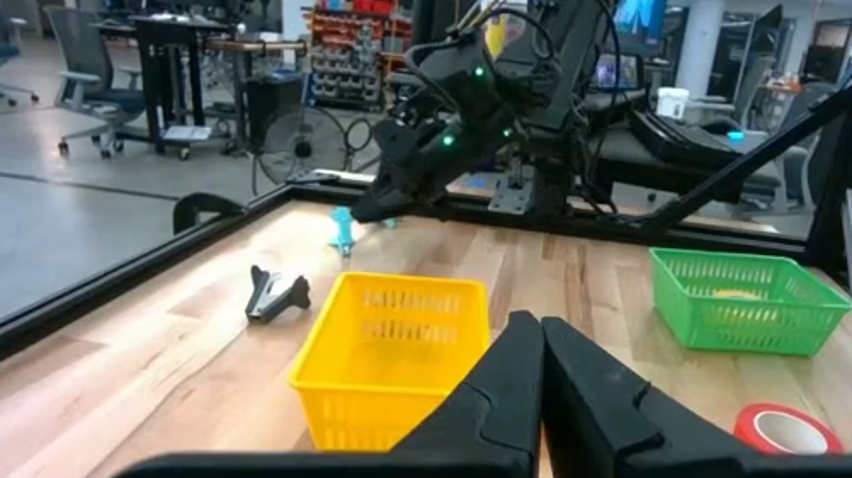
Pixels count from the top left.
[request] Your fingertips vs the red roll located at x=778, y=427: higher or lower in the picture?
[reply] higher
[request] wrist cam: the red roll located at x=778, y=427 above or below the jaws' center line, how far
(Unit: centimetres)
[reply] 18.9 centimeters down
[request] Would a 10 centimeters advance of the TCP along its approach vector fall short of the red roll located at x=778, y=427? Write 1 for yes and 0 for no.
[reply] 1
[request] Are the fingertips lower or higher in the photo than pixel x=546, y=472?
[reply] higher
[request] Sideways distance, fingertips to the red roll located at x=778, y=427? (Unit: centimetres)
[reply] 18.5 centimeters to the right
